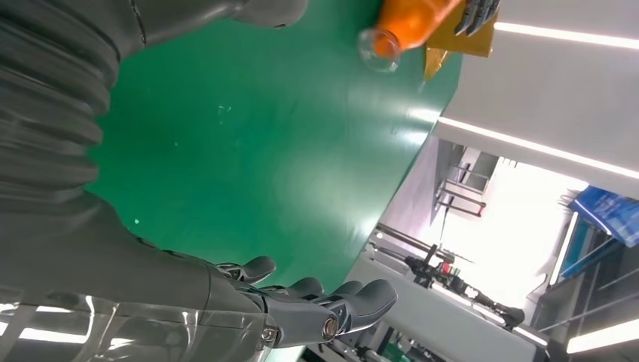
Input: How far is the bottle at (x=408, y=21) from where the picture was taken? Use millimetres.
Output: 446 mm
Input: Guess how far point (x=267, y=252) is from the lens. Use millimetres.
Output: 467 mm
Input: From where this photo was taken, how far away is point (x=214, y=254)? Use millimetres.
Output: 375 mm
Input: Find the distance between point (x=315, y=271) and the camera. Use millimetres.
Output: 643 mm
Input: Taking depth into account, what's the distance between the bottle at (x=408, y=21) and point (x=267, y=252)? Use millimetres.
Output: 379 mm
